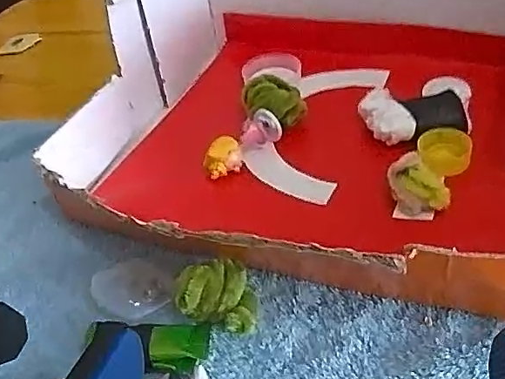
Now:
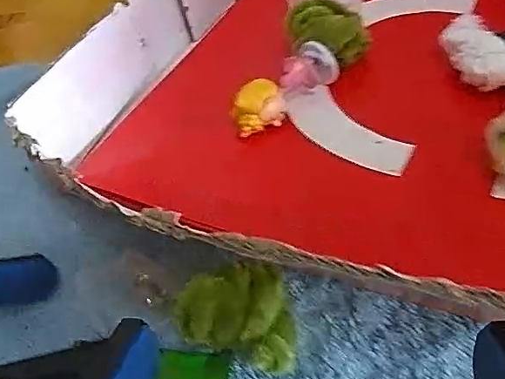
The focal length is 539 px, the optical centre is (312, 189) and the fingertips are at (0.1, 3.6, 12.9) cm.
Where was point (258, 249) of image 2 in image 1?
[234, 239]
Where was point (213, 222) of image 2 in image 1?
[201, 226]
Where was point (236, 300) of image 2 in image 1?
[216, 281]
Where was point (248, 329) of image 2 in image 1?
[224, 303]
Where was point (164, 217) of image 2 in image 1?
[166, 225]
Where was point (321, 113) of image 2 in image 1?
[269, 162]
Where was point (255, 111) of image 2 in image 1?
[222, 160]
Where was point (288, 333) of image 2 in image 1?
[251, 306]
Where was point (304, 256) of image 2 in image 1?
[263, 241]
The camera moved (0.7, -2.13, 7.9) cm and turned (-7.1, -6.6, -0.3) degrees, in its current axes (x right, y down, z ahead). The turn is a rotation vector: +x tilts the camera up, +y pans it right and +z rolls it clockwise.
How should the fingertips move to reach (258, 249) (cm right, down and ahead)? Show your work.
Same point in image 1: (234, 239)
Lens distortion: small
Corrected for the turn = (234, 239) rotated by (7.1, 6.6, 0.3) degrees = (297, 172)
Disparity in y = 172 - 249 = -77 px
Pixels from centre = 172 - 189 = -17 px
Depth = (focal length × move down - pixels from centre × move ahead) / disparity = (539 × (-2.13) - (-17) × 7.9) / (-77) = (-1148.07 - (-134.3)) / (-77) = -1013.77 / (-77) = 13.2 cm
Right of the camera = (x - centre x) × depth / focal length = (258 - 312) × 13.2 / 539 = -1.3 cm
Down from the camera = (y - centre y) × depth / focal length = (249 - 189) × 13.2 / 539 = 1.5 cm
Offset = (right, down, depth) - fingertips = (-1.3, 1.5, 13.2) - (0.1, 3.6, 12.9) = (-1.4, -2.1, 0.3) cm
Between the fingers? no
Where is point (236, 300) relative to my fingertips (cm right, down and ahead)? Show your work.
Same point in image 1: (216, 281)
Lens distortion: small
Corrected for the turn = (216, 281) rotated by (7.1, 6.6, 0.3) degrees = (280, 212)
Disparity in y = 212 - 300 = -88 px
Pixels from centre = 212 - 189 = 23 px
Depth = (focal length × move down - pixels from centre × move ahead) / disparity = (539 × (-2.13) - 23 × 7.9) / (-88) = (-1148.07 - 181.7) / (-88) = -1329.77 / (-88) = 15.1 cm
Right of the camera = (x - centre x) × depth / focal length = (236 - 312) × 15.1 / 539 = -2.1 cm
Down from the camera = (y - centre y) × depth / focal length = (300 - 189) × 15.1 / 539 = 3.1 cm
Offset = (right, down, depth) - fingertips = (-2.1, 3.1, 15.1) - (0.1, 3.6, 12.9) = (-2.2, -0.5, 2.2) cm
Between the fingers? no
